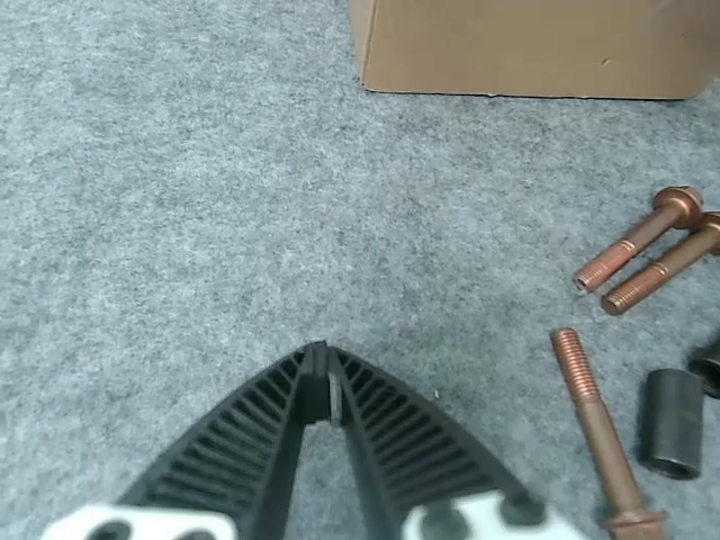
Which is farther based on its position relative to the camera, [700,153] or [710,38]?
[700,153]

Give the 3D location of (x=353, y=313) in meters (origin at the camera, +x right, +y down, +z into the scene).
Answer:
(-0.002, 0.016, 0.194)

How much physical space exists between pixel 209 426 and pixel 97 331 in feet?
0.340

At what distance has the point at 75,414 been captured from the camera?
16.4 cm

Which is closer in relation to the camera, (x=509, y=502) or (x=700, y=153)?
(x=509, y=502)

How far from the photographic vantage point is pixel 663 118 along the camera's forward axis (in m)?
0.272

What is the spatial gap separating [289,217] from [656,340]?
15.7 centimetres

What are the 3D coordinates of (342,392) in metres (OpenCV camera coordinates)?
(-0.004, 0.027, 0.112)

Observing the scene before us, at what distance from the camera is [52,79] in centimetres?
23.0

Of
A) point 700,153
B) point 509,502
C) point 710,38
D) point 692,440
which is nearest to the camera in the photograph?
point 509,502

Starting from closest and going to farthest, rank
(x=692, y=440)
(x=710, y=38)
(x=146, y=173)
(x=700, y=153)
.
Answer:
1. (x=692, y=440)
2. (x=146, y=173)
3. (x=710, y=38)
4. (x=700, y=153)

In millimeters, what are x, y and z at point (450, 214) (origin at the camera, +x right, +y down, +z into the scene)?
(40, -25, 222)

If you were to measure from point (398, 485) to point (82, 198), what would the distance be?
0.586 feet

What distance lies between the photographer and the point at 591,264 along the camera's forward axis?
0.691ft

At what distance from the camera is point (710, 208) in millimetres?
244

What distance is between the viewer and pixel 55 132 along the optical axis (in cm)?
21.6

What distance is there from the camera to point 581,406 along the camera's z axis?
0.594ft

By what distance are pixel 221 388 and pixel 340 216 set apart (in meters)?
0.085

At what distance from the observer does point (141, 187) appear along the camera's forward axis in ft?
0.685

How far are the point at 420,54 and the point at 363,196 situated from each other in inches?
2.92

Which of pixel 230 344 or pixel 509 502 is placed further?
pixel 230 344

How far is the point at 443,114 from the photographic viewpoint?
0.828 feet

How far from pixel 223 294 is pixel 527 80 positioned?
0.596ft
